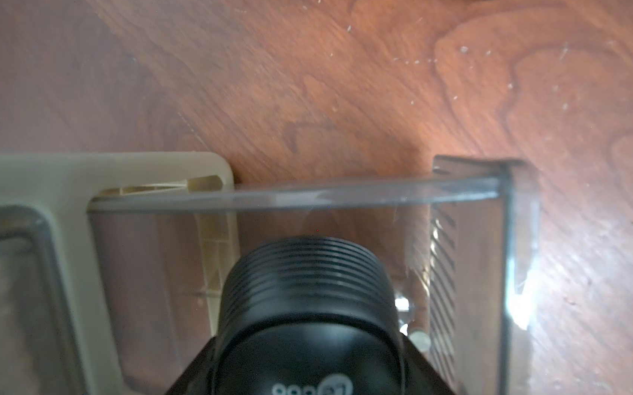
Query: Straight-line distance, the point at x=557, y=118 to the point at x=506, y=6?
1. 28 mm
2. 17 mm
3. 46 mm
Result: 3.
Query: In the actual world, the point at x=27, y=193 is how far from the point at x=85, y=9?
1. 23 mm
2. 44 mm
3. 168 mm
4. 86 mm
Result: 3.
Query: For this image, determine the depth of the point at x=79, y=49.
1. 166 mm
2. 419 mm
3. 105 mm
4. 264 mm
Result: 1.
